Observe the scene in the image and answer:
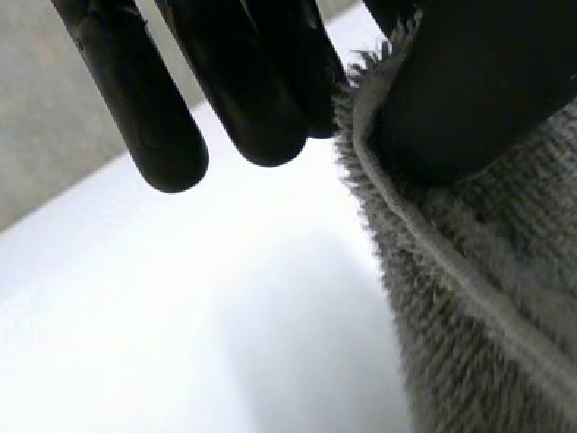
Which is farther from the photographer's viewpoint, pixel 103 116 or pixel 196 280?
pixel 103 116

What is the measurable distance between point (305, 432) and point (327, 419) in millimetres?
15

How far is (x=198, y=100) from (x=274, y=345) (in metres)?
0.408

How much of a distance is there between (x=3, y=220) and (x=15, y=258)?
0.085m

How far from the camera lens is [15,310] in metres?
0.571

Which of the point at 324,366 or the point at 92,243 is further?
the point at 92,243

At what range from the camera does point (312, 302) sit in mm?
400

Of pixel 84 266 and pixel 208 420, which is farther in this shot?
pixel 84 266

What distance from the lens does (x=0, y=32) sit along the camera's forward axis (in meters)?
0.610

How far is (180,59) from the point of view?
2.230 feet

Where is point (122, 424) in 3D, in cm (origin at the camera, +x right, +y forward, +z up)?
(-11.0, 40.6, -13.9)

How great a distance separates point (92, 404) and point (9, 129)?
367 millimetres

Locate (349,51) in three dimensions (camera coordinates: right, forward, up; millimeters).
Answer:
(68, 633, 186)

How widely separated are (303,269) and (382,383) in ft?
0.374

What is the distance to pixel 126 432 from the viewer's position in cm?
40.0

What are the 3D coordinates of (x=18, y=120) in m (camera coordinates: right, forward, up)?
(-0.300, 0.659, 0.108)

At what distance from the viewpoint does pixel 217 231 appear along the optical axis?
0.504 metres

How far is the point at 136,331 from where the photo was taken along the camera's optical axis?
0.466 metres

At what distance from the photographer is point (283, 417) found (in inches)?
13.78

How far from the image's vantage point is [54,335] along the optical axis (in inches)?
20.22

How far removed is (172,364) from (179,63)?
0.389 metres
